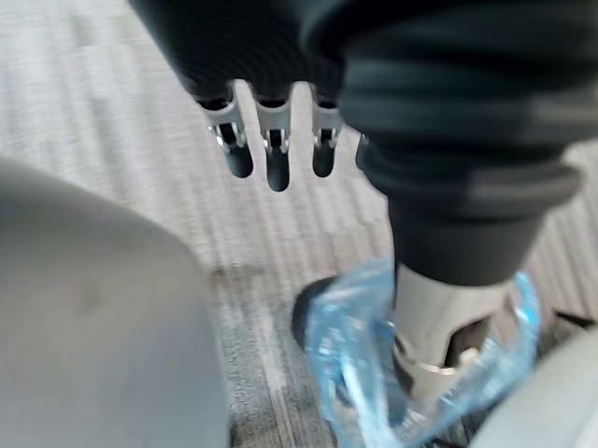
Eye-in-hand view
How far away from the viewer does the spot at pixel (x=44, y=217) sit in cm? Digits only.
14.0
For this image, determine the depth of the spot at pixel (x=51, y=130). [cm] Digits only.
46.8
From where this photo was taken, how far away is the spot at pixel (x=210, y=97) in cm? Digits only.
9.3
Find the distance between the spot at pixel (x=210, y=97) and the spot at pixel (x=44, y=217). [cm] Digits only.
11.6
Which is farther out, the spot at pixel (x=573, y=304) or the spot at pixel (x=50, y=343)?
spot at pixel (x=573, y=304)
